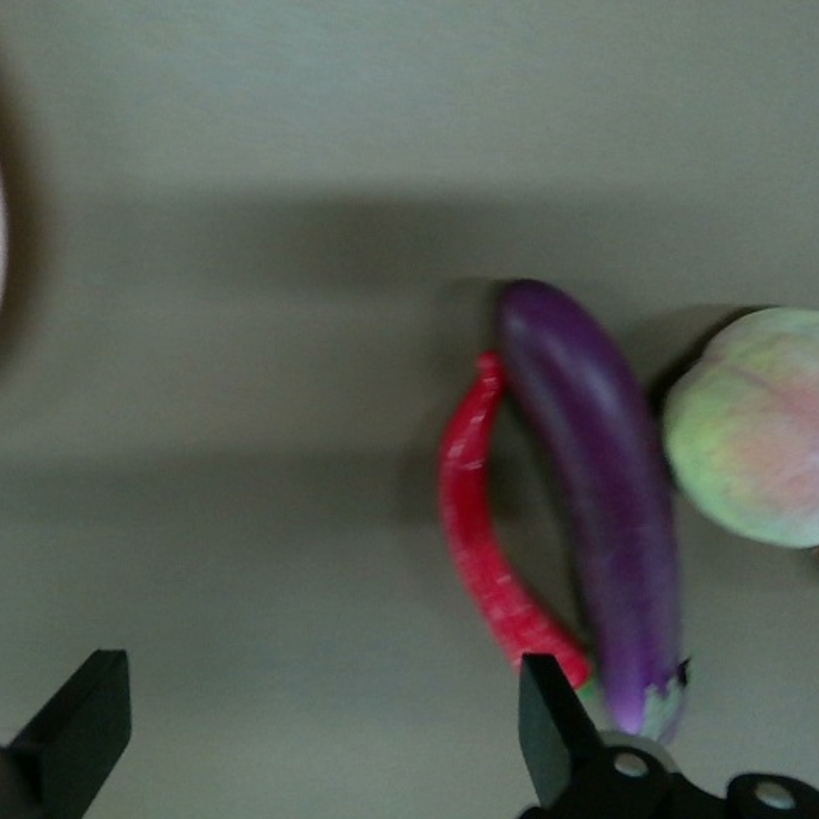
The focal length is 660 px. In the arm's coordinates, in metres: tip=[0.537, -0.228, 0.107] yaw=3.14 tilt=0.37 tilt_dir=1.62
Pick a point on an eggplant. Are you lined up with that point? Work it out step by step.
Eggplant: at (603, 495)
Spot straight below the gripper: (336, 454)
Offset right in the image ≈ 0.095 m
Offset up in the image ≈ -0.002 m
Image right, in the arm's axes = (cos(yaw), sin(yaw)) = (cos(3.14), sin(3.14)) = (-1.000, 0.002)
Image up, in the arm's axes = (-sin(yaw), cos(yaw)) = (-0.002, -1.000)
Move = offset right · image right + offset up · image up = 0.095 · (-1.000, 0.002) + (-0.002) · (-0.002, -1.000) = (-0.095, 0.002) m
Goal = tip + move = (0.537, -0.228) + (-0.095, 0.002) = (0.442, -0.226) m
Length of the move = √((-0.095)² + 0.002²) = 0.095 m
Lined up (within 0.02 m)? 0.095 ≥ 0.02, so no
